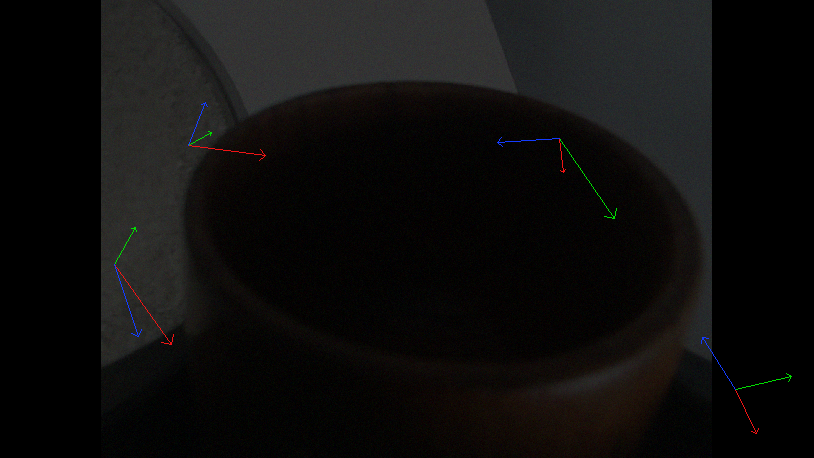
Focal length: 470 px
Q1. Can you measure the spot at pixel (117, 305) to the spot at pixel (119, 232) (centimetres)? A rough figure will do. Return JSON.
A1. {"value_cm": 3}

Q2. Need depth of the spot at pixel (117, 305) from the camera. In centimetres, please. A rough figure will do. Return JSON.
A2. {"value_cm": 23}

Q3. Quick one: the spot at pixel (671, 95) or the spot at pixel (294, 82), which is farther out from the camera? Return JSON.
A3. {"value": "spot at pixel (671, 95)"}

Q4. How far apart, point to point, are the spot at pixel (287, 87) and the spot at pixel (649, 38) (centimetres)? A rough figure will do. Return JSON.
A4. {"value_cm": 32}

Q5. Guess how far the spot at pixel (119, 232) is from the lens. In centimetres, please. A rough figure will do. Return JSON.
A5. {"value_cm": 23}

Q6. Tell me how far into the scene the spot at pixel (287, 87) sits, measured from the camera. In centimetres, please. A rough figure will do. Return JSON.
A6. {"value_cm": 32}

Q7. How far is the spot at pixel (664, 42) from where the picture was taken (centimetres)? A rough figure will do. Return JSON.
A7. {"value_cm": 42}

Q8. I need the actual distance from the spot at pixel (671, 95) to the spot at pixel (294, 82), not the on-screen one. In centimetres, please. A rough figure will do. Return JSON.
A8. {"value_cm": 34}

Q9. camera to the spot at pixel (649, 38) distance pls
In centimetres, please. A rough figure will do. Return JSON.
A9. {"value_cm": 42}

